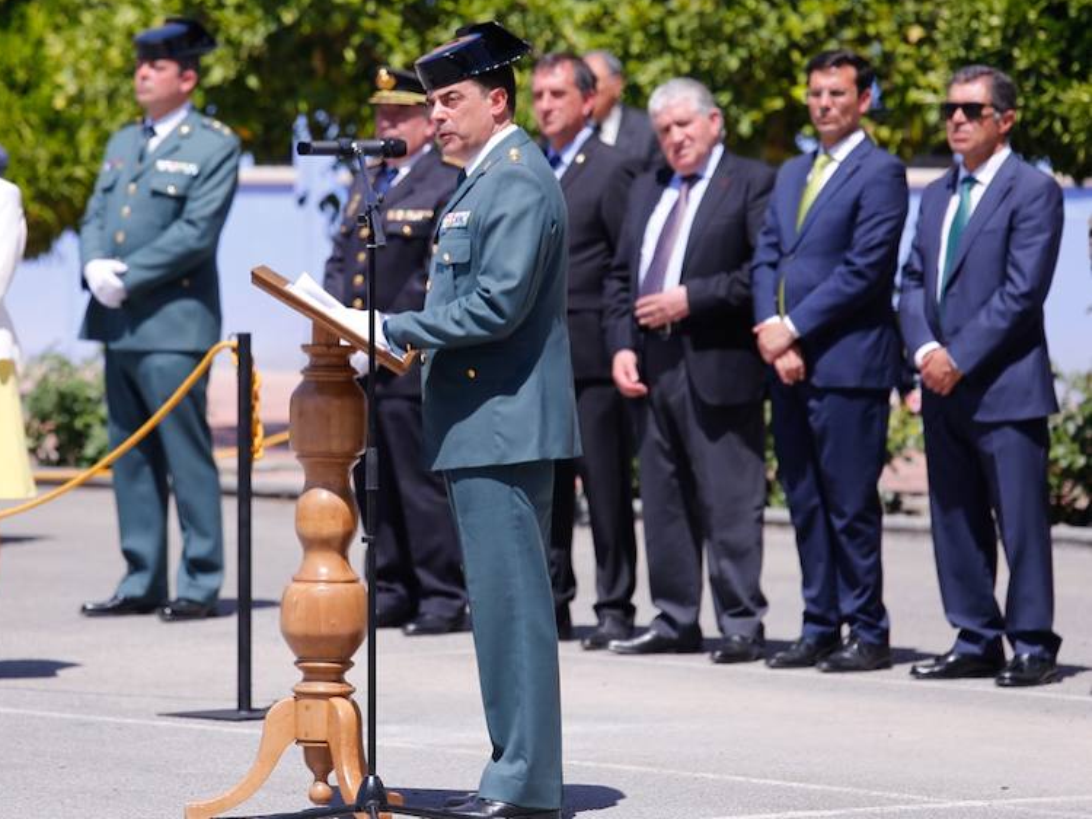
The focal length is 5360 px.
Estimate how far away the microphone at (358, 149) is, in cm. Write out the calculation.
Edge pixels: (296, 148), (406, 148)
Physical span across the view ≈ 28.1 cm
Span in the image = 406 - 296 = 110 px
Distance from the camera = focal length · physical span / span in the image = 5360 · 28.1 / 110 = 1369.2 cm
